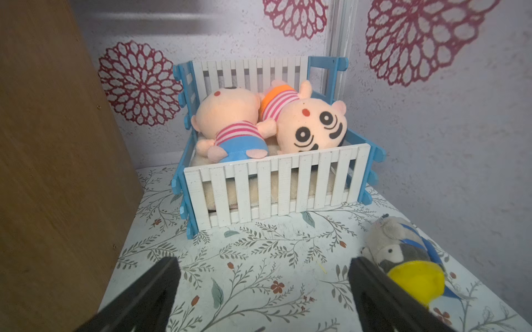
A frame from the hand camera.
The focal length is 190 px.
Which way must you shift to be aligned with the small grey-and-yellow plush toy at (409, 265): left or right? Answer in a sentence. Answer: In this image, the small grey-and-yellow plush toy at (409, 265) sits on the gripper's right.
Do I correct left or right to get aligned with the white-and-blue crib at (276, 184)? Answer in a sentence. Answer: For alignment with the white-and-blue crib at (276, 184), the direction of travel is right.
Estimate how much forward motion is left before the fingertips draw level with the small grey-and-yellow plush toy at (409, 265). Answer in a sentence. Answer: Only counting the approach direction, the small grey-and-yellow plush toy at (409, 265) is forward of the fingertip plane by 5.9 cm.
